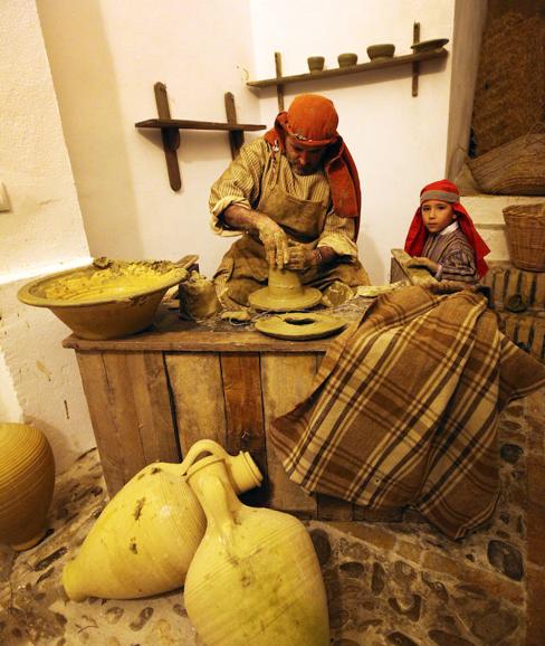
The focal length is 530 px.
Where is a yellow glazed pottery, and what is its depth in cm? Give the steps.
Pixel: (150, 530)
Edges: (74, 599), (248, 454)
Size in the image = √((248 − 74)² + (599 − 454)²) = 226 px
Actual size ≈ 64.4 cm
Distance = focal length × actual size / size in the image = 530 × 64.4 / 226 = 151.0 cm
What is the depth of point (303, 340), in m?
1.62
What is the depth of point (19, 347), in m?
1.92
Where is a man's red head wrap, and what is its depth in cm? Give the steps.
Pixel: (322, 133)
Edges: (294, 98), (356, 237)
Size in the image = √((356 − 294)² + (237 − 98)²) = 152 px
Actual size ≈ 56.2 cm
Distance = focal length × actual size / size in the image = 530 × 56.2 / 152 = 196.0 cm
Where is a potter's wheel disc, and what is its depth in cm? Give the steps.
Pixel: (299, 325)
Edges: (256, 326), (345, 325)
Size in the image = √((345 − 256)² + (326 − 325)²) = 89 px
Actual size ≈ 28.2 cm
Distance = focal length × actual size / size in the image = 530 × 28.2 / 89 = 167.9 cm
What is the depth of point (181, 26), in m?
2.80
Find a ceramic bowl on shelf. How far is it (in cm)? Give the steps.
Pixel: (104, 294)
Edges: (19, 298), (187, 276)
Size in the image = √((187 − 19)² + (298 − 276)²) = 169 px
Actual size ≈ 54.2 cm
Distance = focal length × actual size / size in the image = 530 × 54.2 / 169 = 170.0 cm
